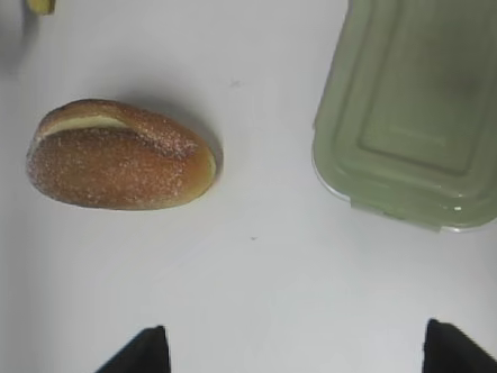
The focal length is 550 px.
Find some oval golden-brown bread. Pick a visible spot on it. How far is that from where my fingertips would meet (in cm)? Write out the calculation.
Where the fingertips would meet: at (294, 364), depth ≈ 12.1 cm
Oval golden-brown bread: at (124, 154), depth ≈ 30.3 cm
Forward = object depth - fingertip depth = 30.3 - 12.1 = 18.2 cm
Right of the fingertips ≈ -9.5 cm
Down from the fingertips ≈ -7.7 cm
Total distance = √(forward² + right² + down²) = √(18.2² + (-9.5)² + (-7.7)²) = 21.9 cm
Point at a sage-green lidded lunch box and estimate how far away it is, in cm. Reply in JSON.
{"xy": [443, 107], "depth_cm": 25.9}
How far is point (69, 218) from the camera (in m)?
0.376
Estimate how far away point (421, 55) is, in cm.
26.2
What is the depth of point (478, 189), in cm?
25.5
